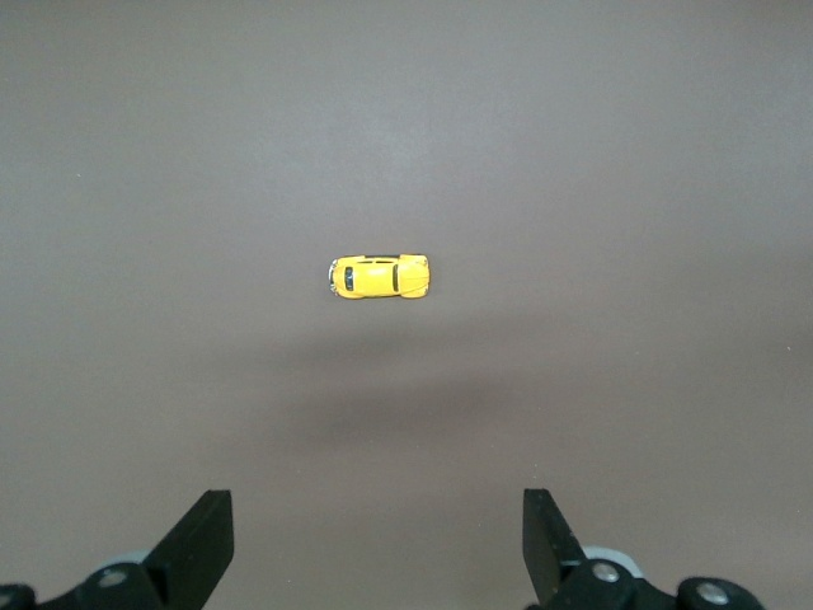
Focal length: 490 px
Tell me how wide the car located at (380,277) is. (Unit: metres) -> That'd be about 0.045 metres.
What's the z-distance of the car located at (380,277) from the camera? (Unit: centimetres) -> About 52.5 centimetres.
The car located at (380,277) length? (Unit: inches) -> That's around 4.3 inches.
